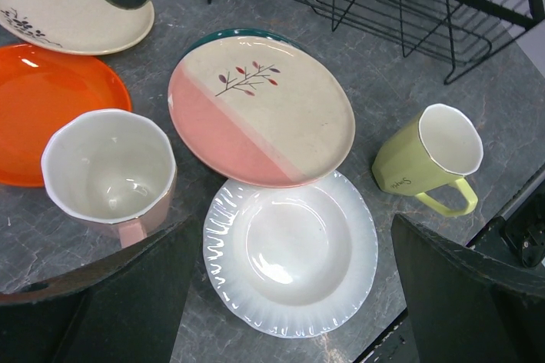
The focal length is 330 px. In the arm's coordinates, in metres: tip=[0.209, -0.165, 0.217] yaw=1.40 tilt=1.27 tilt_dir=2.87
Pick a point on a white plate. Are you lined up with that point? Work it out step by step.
White plate: at (290, 241)
Going straight down, the gripper lands at: (238, 267)
Offset right in the image ≈ 0.059 m
Offset up in the image ≈ 0.031 m
Image right, in the arm's axes = (cos(yaw), sin(yaw)) = (cos(1.40), sin(1.40)) = (0.170, 0.985)
Image up, in the arm's axes = (-sin(yaw), cos(yaw)) = (-0.985, 0.170)
Move = offset right × image right + offset up × image up = 0.059 × (0.170, 0.985) + 0.031 × (-0.985, 0.170) = (-0.021, 0.063) m
New position = tip + move = (0.209, -0.165) + (-0.021, 0.063) = (0.188, -0.102) m
Length of the move = √((-0.021)² + 0.063²) = 0.066 m
Lined up (within 0.02 m)? 0.066 ≥ 0.02, so no
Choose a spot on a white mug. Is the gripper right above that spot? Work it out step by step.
White mug: at (108, 158)
Going straight down, the gripper lands at: (238, 267)
Offset right in the image ≈ -0.117 m
Offset up in the image ≈ 0.080 m
Image right, in the arm's axes = (cos(yaw), sin(yaw)) = (cos(1.40), sin(1.40)) = (0.170, 0.985)
Image up, in the arm's axes = (-sin(yaw), cos(yaw)) = (-0.985, 0.170)
Move = offset right × image right + offset up × image up = -0.117 × (0.170, 0.985) + 0.080 × (-0.985, 0.170) = (-0.099, -0.102) m
New position = tip + move = (0.209, -0.165) + (-0.099, -0.102) = (0.110, -0.267) m
Length of the move = √((-0.099)² + (-0.102)²) = 0.142 m
Lined up (within 0.02 m)? 0.142 ≥ 0.02, so no
